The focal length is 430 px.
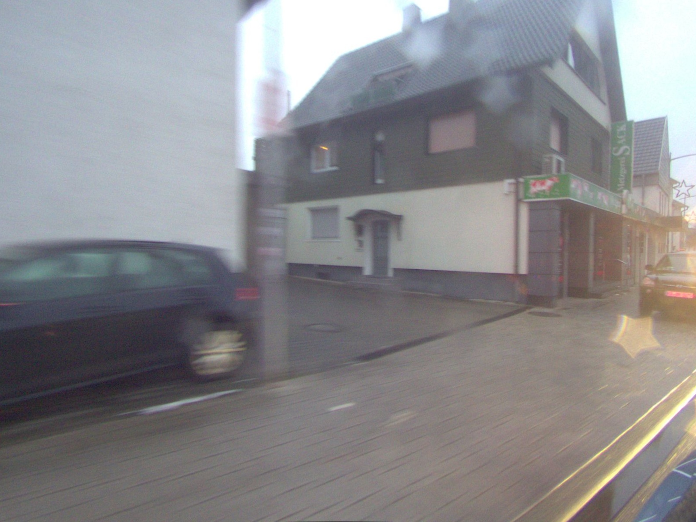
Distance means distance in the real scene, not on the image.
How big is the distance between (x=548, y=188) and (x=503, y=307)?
12.0ft

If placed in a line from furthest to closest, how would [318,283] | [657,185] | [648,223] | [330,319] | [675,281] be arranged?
[657,185], [648,223], [318,283], [675,281], [330,319]

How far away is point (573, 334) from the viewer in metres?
7.98

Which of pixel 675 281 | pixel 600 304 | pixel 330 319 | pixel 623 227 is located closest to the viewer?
pixel 330 319

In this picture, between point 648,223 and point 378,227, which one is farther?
point 648,223

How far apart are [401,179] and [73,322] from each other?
41.4ft

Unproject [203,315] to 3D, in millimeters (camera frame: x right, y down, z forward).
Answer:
(-1441, 525, 4289)

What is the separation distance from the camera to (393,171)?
15.2 metres

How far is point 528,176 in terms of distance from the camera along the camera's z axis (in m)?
12.0

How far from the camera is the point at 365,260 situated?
16168 millimetres

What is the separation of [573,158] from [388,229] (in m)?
6.60

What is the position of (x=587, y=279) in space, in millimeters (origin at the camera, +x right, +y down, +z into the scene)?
(7928, 584, 14454)

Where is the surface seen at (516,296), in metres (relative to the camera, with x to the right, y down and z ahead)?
(4.84, 0.96, 12.47)

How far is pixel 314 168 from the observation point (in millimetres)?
18309

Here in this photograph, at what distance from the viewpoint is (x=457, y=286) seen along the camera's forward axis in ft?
44.9

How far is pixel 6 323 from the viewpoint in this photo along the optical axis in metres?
3.09

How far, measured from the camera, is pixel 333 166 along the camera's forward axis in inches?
693

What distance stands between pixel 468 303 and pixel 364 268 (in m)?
5.22

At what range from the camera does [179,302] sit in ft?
13.6

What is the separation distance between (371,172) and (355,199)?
47.1 inches

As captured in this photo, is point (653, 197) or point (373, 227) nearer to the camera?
point (373, 227)

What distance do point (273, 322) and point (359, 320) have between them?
1.78 meters
